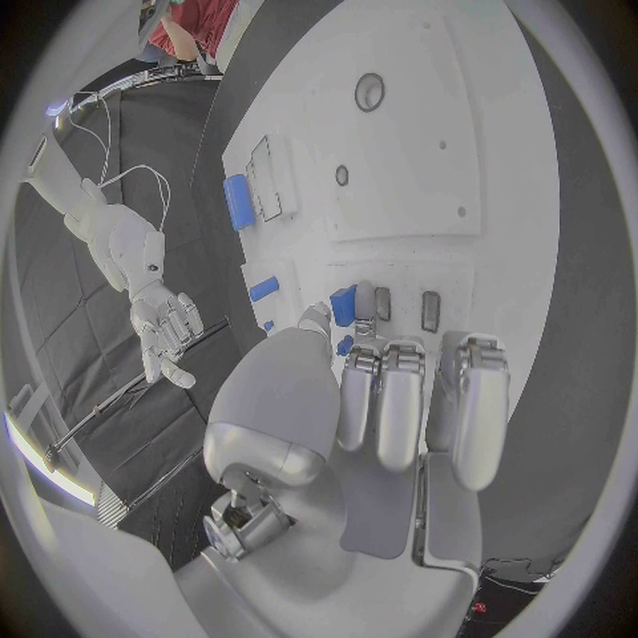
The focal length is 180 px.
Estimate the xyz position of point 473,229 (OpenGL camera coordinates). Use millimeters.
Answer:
(79, 38, -69)

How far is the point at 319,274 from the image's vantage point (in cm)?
18.2

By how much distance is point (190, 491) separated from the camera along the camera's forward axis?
68.2 centimetres

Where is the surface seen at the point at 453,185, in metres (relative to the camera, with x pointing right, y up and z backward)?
(0.069, 0.056, -0.068)

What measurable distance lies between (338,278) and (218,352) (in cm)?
93.8

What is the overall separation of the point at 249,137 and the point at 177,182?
2.489 feet

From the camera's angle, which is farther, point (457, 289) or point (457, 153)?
point (457, 289)

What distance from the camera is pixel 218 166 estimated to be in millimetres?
280

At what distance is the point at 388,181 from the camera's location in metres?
0.09

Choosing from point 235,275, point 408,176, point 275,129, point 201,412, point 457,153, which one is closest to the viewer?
point 457,153

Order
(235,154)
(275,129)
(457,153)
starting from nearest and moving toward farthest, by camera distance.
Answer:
(457,153) → (275,129) → (235,154)

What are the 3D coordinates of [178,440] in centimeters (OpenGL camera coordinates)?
(-88.8, -60.1, -83.2)

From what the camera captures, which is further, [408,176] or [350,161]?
[350,161]

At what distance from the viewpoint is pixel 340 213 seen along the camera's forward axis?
0.418 ft

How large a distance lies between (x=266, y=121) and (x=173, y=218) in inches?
31.04

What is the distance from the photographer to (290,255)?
0.21 m

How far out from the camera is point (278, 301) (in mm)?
243

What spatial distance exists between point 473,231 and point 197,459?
1334mm

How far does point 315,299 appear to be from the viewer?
0.20 m

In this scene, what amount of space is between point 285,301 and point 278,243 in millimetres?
59

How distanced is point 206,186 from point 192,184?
235mm

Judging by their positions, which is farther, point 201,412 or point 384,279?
point 201,412

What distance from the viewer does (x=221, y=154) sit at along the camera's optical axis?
0.837ft
